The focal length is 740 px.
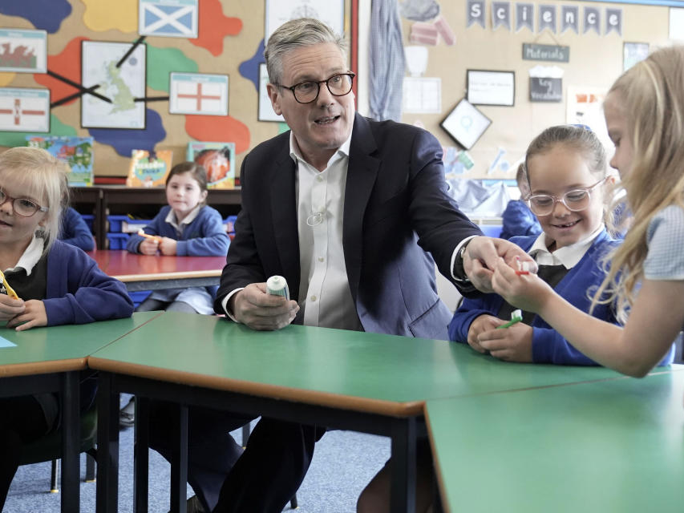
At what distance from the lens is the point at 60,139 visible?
4.55m

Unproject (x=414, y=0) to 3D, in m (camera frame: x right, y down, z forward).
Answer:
(0.48, -1.70, 4.91)

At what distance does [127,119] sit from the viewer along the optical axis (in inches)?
183

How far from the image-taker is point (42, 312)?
1.70 metres

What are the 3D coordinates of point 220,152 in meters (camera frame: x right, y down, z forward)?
(-0.77, -0.66, 4.71)

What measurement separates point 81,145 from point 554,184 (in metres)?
3.64

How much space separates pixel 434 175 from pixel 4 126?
11.6 feet

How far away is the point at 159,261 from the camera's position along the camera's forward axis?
327 cm

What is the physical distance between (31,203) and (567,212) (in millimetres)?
1279

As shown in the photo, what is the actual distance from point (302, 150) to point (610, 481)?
140cm

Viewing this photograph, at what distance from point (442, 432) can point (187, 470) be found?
97 centimetres

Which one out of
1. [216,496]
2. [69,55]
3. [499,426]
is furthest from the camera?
[69,55]

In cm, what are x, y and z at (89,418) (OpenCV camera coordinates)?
(-60, 38, 177)

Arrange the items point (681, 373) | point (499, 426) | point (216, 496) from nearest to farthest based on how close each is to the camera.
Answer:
1. point (499, 426)
2. point (681, 373)
3. point (216, 496)

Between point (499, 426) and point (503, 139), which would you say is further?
point (503, 139)

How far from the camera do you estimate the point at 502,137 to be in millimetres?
5038

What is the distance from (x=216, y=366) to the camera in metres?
1.34

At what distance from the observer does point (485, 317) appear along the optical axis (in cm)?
150

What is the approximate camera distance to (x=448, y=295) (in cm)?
494

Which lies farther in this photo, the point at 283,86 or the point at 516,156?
the point at 516,156

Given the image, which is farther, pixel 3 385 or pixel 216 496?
pixel 216 496

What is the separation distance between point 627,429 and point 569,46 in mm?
4553

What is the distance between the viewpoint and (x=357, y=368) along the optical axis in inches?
52.4
